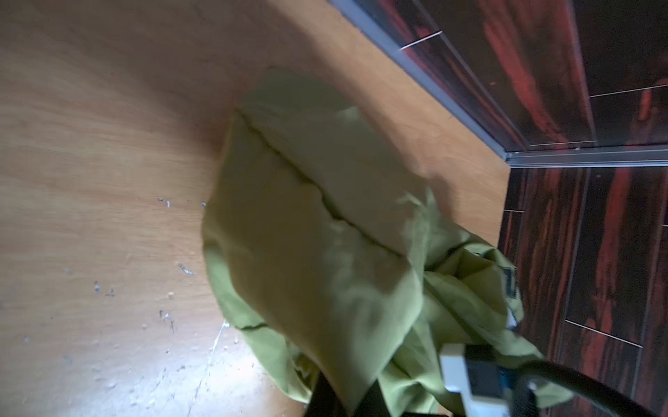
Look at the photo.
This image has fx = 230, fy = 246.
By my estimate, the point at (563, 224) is 56.7 centimeters from the camera.
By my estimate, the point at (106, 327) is 14.7 centimeters from the camera.
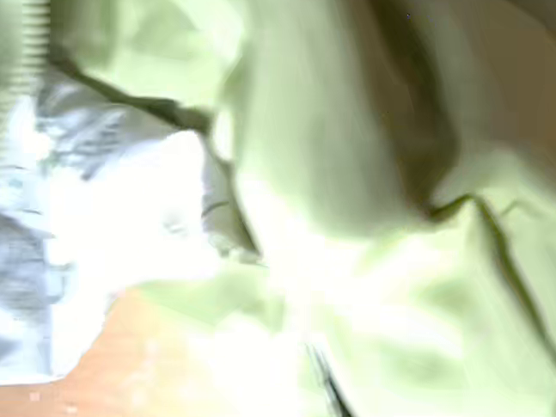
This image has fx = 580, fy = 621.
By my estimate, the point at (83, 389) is 40.9 centimeters from the camera.
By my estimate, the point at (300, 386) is 26.4 centimeters from the camera.
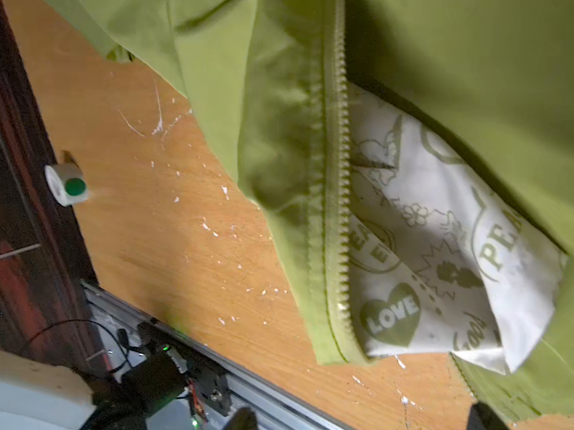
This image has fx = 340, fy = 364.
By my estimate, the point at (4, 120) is 63.0 centimeters from the camera.
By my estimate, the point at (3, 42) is 61.8 centimeters from the camera.
